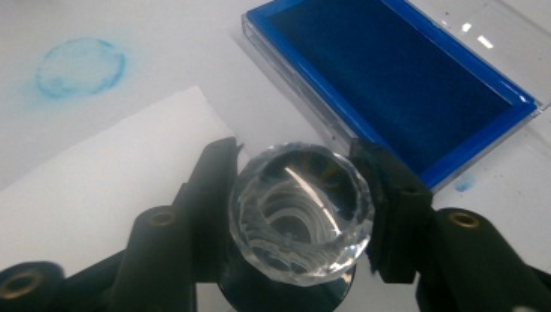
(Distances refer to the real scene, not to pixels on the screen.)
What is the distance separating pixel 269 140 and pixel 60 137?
10.5 cm

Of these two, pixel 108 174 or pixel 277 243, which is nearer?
pixel 277 243

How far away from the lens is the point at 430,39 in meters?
0.18

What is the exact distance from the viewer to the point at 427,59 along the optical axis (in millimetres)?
173

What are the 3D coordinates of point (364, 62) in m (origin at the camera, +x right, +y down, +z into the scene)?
(0.046, -0.049, 0.171)

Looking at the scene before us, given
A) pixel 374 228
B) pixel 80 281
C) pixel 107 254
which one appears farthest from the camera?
pixel 107 254

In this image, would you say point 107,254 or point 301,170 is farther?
point 107,254

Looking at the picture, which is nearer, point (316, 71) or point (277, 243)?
point (277, 243)

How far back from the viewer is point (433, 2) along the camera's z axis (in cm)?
21.7

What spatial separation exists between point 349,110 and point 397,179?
0.08 meters

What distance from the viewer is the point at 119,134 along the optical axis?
16.1cm

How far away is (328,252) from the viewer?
0.08 metres

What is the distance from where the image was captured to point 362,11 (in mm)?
189

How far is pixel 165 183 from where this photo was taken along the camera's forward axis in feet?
0.49

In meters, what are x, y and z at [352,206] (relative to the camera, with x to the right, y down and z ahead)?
(0.020, 0.013, 0.084)

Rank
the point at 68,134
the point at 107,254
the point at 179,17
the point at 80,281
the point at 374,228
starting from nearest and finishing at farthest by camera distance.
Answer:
the point at 80,281 < the point at 374,228 < the point at 107,254 < the point at 68,134 < the point at 179,17

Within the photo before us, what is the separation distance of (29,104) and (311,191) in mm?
166

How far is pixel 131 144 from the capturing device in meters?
0.16

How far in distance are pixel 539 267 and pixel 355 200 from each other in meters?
0.11

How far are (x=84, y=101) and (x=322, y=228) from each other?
0.15 m

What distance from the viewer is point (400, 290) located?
0.441 feet

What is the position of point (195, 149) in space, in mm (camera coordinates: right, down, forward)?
(-39, -3, 160)
